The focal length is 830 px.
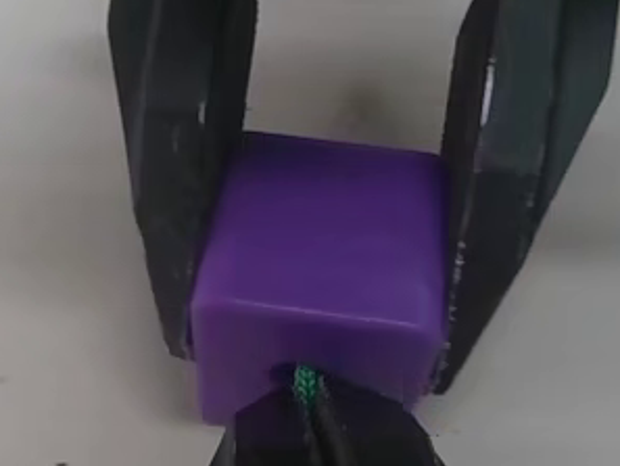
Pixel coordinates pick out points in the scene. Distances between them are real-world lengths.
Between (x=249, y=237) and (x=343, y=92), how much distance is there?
0.212ft

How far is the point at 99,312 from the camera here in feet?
0.398

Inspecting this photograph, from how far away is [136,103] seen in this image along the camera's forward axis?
0.096 metres

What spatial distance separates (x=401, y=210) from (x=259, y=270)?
0.020 metres

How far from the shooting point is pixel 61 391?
0.112m

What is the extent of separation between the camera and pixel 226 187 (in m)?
0.103

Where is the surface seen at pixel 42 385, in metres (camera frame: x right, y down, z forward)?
(-0.038, 0.021, 0.112)

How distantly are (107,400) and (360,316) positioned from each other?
42 millimetres

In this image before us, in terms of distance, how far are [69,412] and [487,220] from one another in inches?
2.38

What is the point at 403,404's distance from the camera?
0.100 metres

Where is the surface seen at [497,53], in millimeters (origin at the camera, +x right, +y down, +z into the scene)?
(21, -20, 97)

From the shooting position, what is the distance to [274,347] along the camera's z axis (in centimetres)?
9.5

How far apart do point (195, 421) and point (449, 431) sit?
35 millimetres

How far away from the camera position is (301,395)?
0.096 m

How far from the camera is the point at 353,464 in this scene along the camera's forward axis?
77 mm

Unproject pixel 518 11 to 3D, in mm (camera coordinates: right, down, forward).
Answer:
(23, -24, 98)

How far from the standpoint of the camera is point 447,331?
96 mm

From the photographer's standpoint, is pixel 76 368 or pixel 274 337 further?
pixel 76 368

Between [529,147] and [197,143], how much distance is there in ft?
0.121
